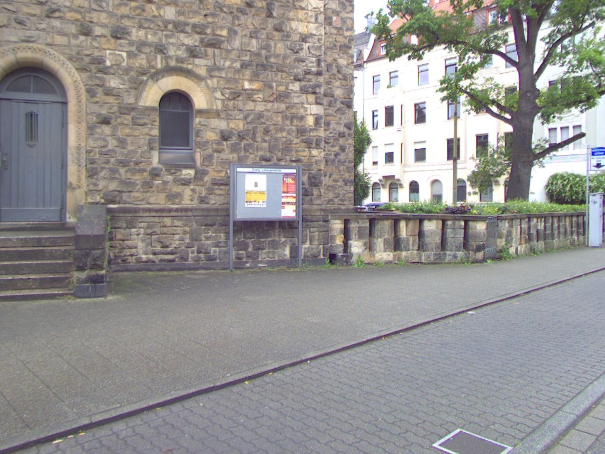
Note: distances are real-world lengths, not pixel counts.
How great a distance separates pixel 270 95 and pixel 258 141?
0.93 meters

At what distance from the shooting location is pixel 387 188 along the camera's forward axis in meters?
50.7

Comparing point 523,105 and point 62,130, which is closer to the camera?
point 62,130

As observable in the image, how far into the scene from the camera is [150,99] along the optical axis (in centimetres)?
896

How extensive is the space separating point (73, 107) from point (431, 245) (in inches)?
311

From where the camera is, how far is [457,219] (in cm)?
1142

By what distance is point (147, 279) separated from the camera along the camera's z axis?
807 centimetres

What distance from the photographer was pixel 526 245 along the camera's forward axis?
1368 cm

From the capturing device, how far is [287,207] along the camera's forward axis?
9.74 meters

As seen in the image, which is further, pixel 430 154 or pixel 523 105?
pixel 430 154

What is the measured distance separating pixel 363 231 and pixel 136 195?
474cm

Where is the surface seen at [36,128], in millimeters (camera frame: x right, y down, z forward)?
(-4822, -1709, 8508)

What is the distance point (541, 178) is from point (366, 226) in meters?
35.1

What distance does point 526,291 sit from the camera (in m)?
8.46

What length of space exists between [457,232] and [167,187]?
6.52 m

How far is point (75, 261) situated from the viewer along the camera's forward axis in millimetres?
6553

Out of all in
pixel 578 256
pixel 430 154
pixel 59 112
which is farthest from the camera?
pixel 430 154

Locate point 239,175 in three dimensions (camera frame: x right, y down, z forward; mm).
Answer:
(-1213, -959, 9359)

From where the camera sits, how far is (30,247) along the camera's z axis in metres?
7.18

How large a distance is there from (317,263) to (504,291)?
11.7 ft

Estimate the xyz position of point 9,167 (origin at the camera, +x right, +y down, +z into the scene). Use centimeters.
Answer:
(-525, -102, 838)

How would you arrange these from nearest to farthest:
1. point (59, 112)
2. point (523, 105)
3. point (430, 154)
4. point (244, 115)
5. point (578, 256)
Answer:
point (59, 112) < point (244, 115) < point (578, 256) < point (523, 105) < point (430, 154)
